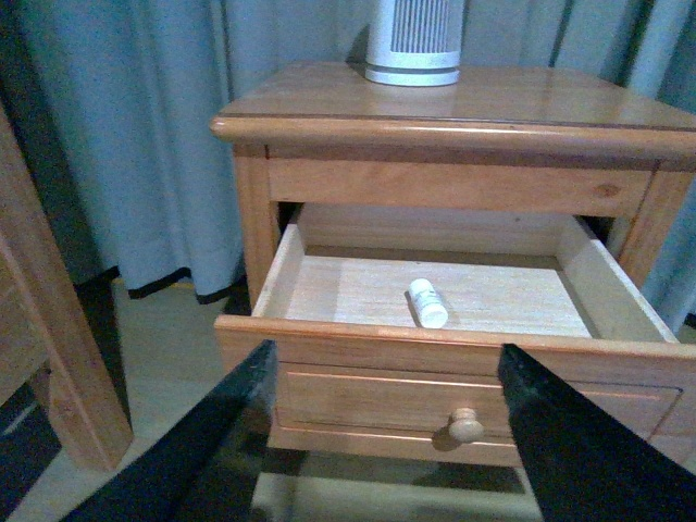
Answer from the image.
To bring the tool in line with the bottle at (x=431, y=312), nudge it right.
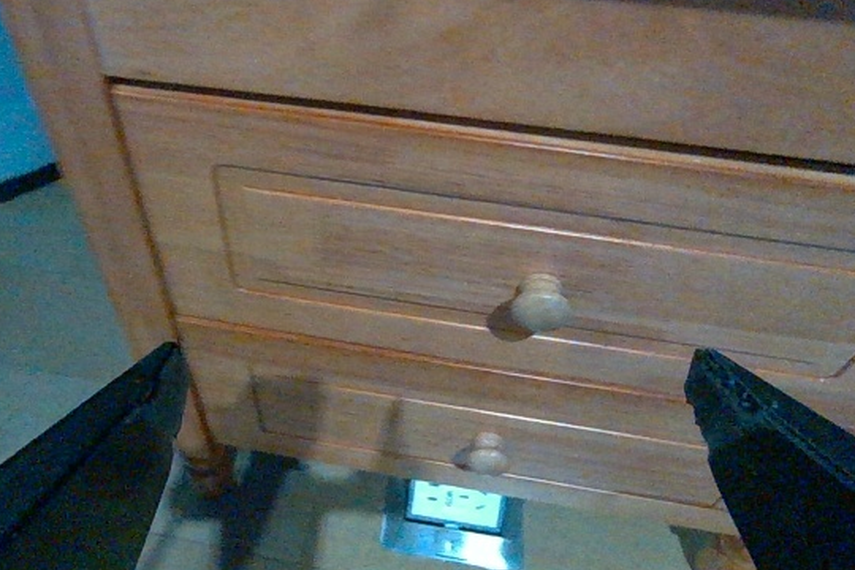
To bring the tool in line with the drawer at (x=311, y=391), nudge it left.
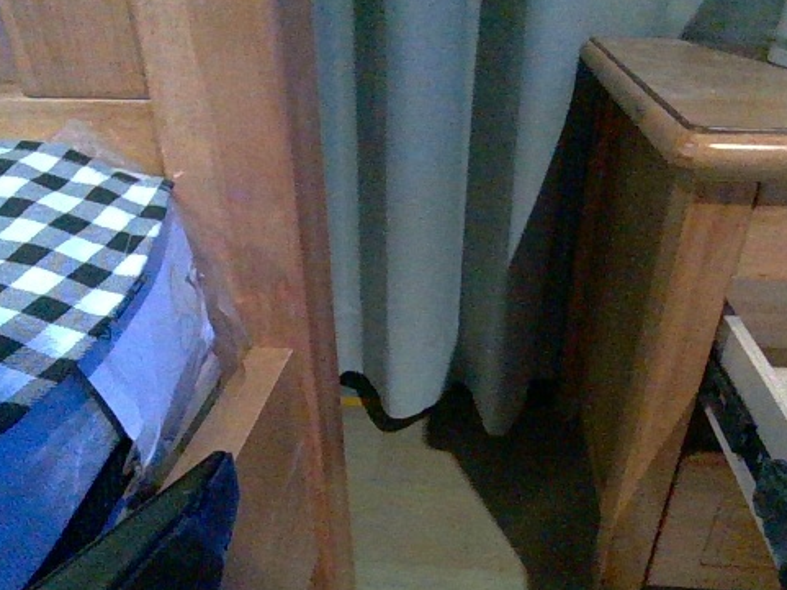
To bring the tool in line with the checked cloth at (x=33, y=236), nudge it left.
